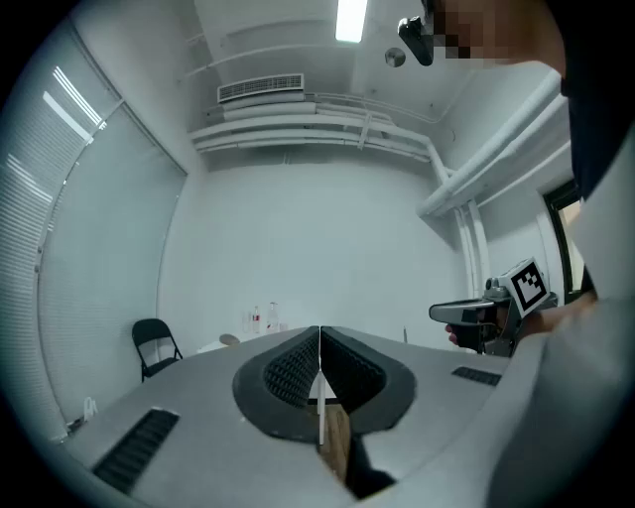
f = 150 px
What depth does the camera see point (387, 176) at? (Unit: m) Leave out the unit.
1.771
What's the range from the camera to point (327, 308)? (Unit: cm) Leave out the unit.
134.4
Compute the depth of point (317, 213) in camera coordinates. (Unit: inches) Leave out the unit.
62.1
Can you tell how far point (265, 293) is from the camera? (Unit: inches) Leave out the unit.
53.2
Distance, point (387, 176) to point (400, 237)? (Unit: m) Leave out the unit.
0.884
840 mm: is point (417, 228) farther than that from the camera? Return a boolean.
true
